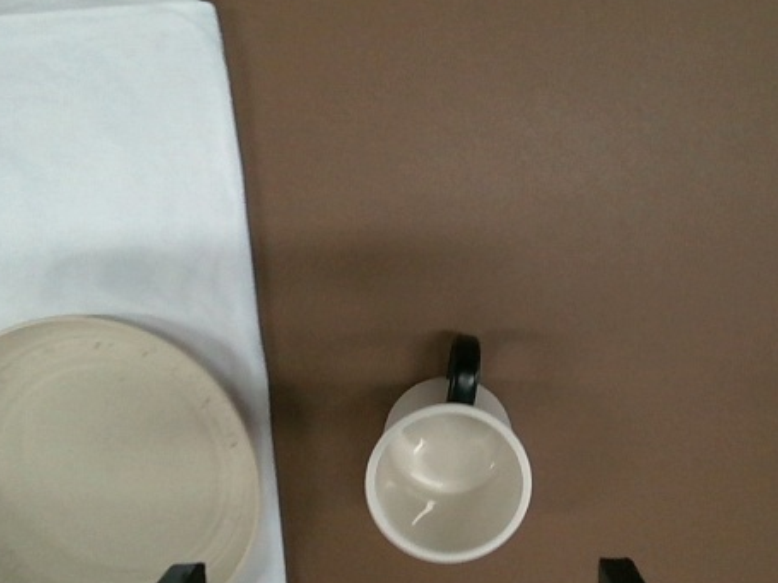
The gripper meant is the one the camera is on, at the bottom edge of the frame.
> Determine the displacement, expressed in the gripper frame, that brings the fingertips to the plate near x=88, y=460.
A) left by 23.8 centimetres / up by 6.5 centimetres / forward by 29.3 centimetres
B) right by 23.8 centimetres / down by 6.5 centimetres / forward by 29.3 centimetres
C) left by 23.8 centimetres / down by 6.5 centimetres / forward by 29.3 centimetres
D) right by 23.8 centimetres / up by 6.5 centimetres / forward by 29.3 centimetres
C)
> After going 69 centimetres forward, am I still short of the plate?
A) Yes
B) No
B)
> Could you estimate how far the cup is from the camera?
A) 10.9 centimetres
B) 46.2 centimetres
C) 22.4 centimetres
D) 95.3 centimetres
B)
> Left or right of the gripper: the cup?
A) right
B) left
A)
